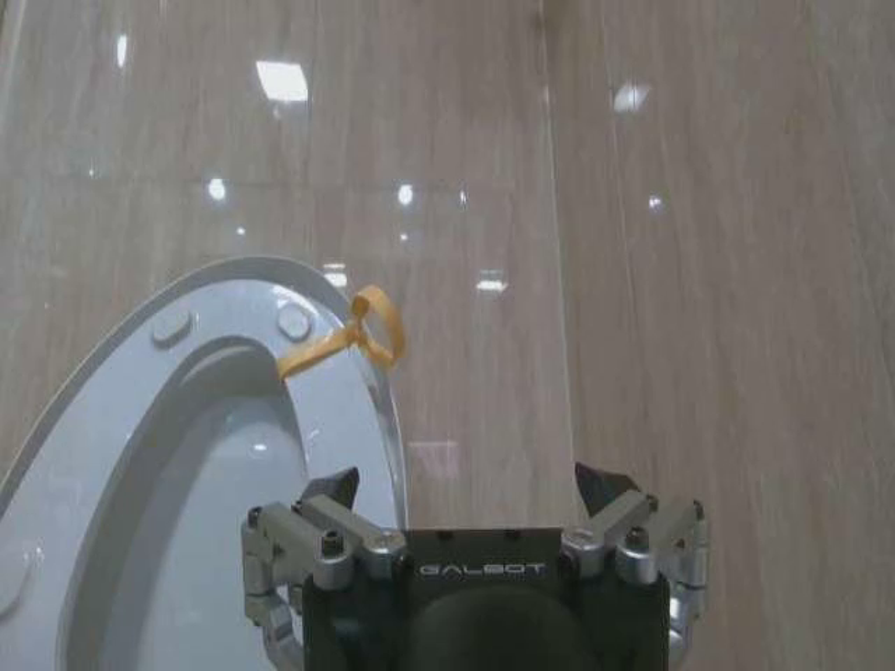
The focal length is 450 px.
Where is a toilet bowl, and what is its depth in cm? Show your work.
Position in the image: (175, 432)
Edges: (16, 464), (403, 464)
Size in the image = 403 - 16 = 387 px
Actual size ≈ 37.4 cm
Distance = focal length · actual size / size in the image = 450 · 37.4 / 387 = 43.5 cm
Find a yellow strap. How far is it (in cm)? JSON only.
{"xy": [299, 359], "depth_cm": 47.2}
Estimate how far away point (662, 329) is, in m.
0.524
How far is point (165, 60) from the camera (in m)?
0.872
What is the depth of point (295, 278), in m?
0.557
